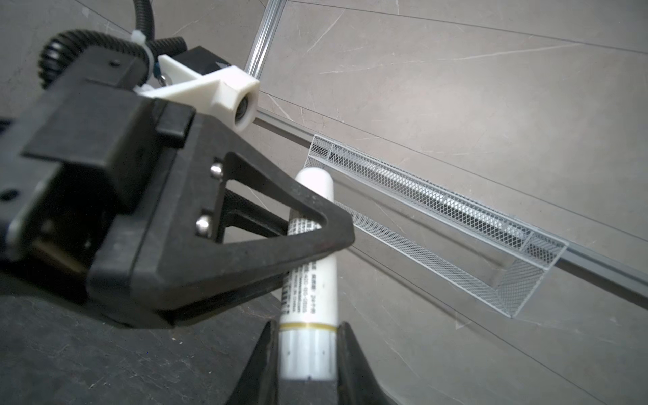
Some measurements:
shift to point the gripper at the white glue stick seen at x=311, y=280 - right by 0.2 cm, up by 2.0 cm
fingertips to the white glue stick seen at x=311, y=280 along approach axis - 0.7 cm
